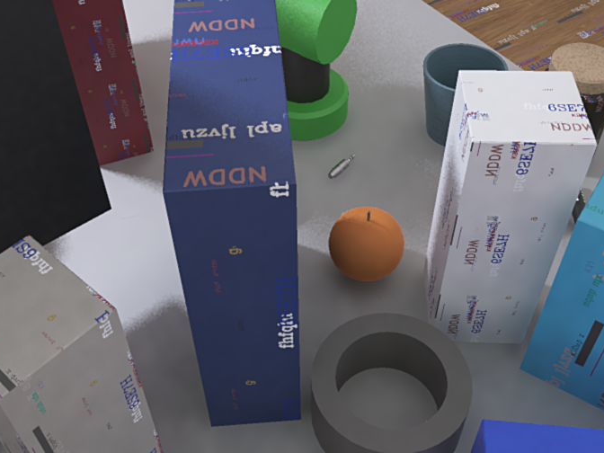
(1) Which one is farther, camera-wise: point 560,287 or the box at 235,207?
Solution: point 560,287
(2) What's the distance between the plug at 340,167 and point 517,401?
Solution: 27.2 cm
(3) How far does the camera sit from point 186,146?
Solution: 37.9 cm
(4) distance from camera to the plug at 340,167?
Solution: 70.6 cm
